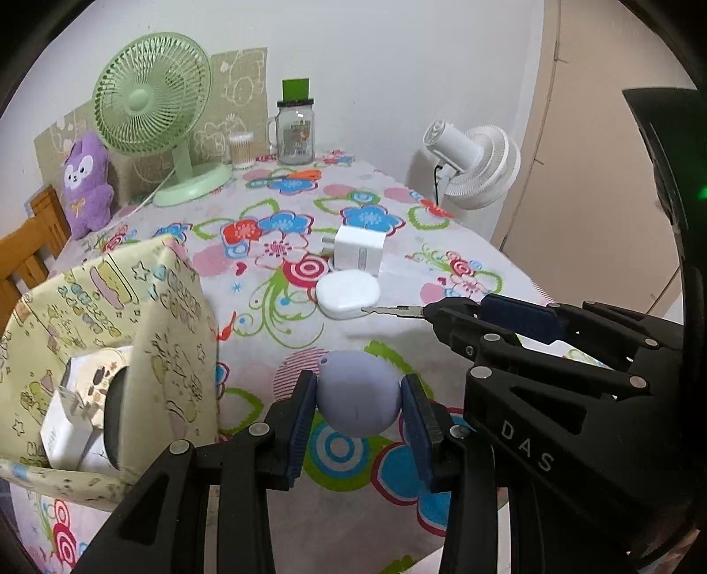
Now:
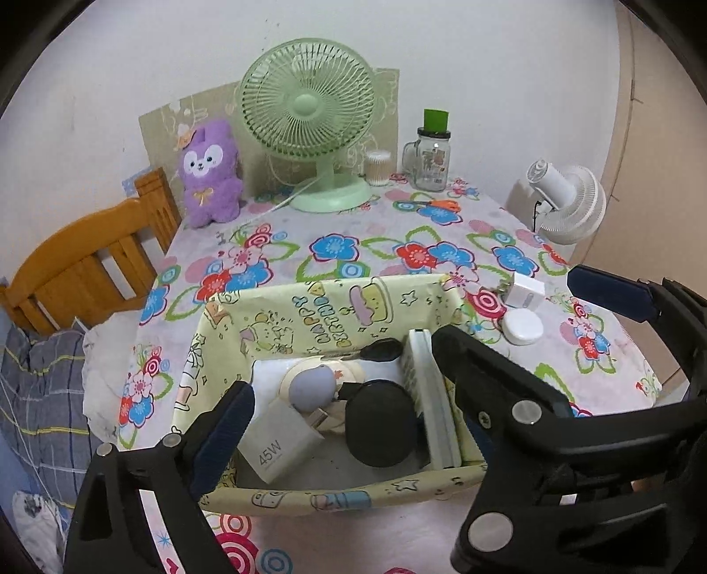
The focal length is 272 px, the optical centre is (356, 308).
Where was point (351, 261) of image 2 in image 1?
hidden
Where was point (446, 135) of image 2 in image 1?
[308, 102]
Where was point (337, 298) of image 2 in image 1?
[85, 283]
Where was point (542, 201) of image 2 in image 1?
[443, 165]
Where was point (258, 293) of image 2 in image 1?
[40, 289]
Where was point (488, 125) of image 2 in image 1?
[375, 92]
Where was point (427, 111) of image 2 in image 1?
[285, 82]
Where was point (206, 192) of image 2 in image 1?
[79, 203]
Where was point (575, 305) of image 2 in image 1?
[455, 261]
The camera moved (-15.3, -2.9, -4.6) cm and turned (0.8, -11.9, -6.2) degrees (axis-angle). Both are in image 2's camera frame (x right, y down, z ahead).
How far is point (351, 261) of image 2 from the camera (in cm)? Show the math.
Same point in image 1: hidden, so can't triangulate
Estimated depth ≈ 37.8 cm
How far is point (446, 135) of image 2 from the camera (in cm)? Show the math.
Same point in image 1: (308, 102)
Lens distortion: too large to triangulate
Estimated depth ≈ 45.7 cm
